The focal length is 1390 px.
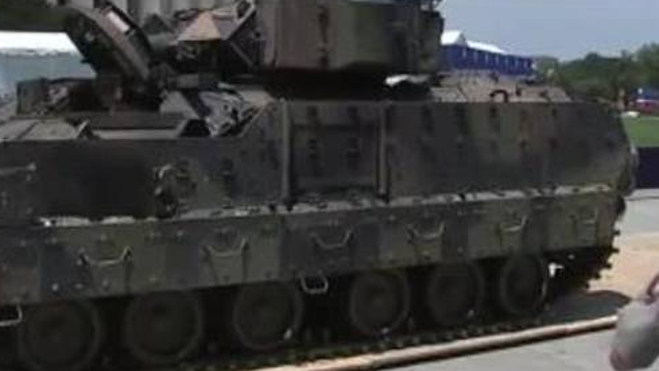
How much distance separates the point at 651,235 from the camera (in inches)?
719

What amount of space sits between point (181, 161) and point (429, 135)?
2.30m

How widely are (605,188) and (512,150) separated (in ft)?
3.64

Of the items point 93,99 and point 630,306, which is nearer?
point 630,306

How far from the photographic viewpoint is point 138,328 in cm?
951

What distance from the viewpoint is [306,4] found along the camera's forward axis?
10.7 metres

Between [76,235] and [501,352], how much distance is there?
3284 millimetres

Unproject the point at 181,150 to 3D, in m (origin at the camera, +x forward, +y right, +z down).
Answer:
(9.62, -1.02, -0.24)

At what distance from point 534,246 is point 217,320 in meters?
2.88

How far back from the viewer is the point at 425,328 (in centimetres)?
1095

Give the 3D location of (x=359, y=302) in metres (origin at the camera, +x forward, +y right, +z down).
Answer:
(10.49, 0.22, 0.88)

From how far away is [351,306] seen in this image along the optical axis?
10436 mm

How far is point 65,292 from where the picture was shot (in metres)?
8.95

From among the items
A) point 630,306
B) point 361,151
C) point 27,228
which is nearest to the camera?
point 630,306

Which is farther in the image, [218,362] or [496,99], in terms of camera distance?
[496,99]

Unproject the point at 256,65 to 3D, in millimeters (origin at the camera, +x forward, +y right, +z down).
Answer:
(10867, -570, -940)

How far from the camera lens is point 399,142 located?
35.4ft

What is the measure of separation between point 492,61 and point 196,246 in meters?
25.6

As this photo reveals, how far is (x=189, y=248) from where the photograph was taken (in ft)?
31.0

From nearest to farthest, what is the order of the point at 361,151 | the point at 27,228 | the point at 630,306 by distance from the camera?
the point at 630,306 → the point at 27,228 → the point at 361,151

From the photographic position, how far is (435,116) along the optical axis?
11.0 metres

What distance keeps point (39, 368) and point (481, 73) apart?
16.7 feet

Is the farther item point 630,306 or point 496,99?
point 496,99
